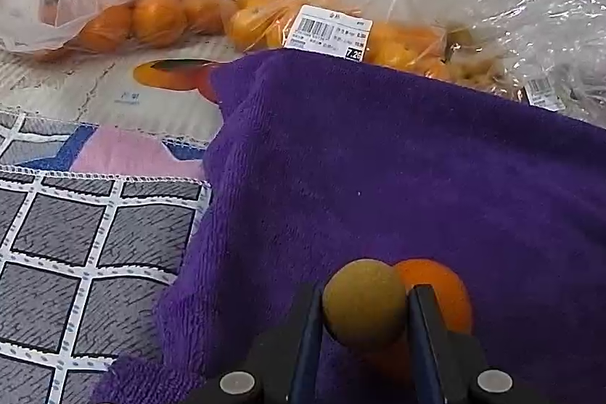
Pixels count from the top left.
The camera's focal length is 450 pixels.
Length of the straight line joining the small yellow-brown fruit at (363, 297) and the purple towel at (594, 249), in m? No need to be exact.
The real-world distance between the small yellow-brown fruit at (363, 297) and the purple towel at (594, 249) is approximately 0.18 m.

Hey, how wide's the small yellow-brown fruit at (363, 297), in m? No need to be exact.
The physical width of the small yellow-brown fruit at (363, 297) comes out to 0.02 m.

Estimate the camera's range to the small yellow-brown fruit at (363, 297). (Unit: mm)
The distance between the lens and the small yellow-brown fruit at (363, 297) is 108 mm.

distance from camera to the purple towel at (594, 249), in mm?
The estimated depth of the purple towel at (594, 249) from the camera is 229 mm.

